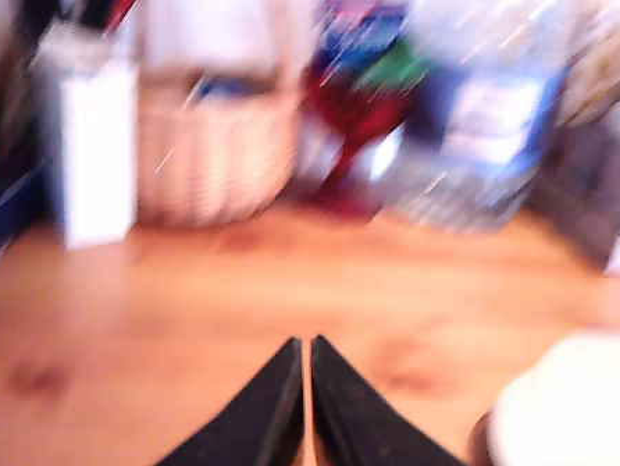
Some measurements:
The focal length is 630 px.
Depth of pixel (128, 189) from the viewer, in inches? 21.5 inches
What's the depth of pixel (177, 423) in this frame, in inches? 14.0 inches
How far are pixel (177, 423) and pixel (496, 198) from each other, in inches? 17.4 inches
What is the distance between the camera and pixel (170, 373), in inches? 15.4 inches
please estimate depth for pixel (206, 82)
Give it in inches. 24.8 inches
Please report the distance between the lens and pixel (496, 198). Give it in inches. 26.5 inches
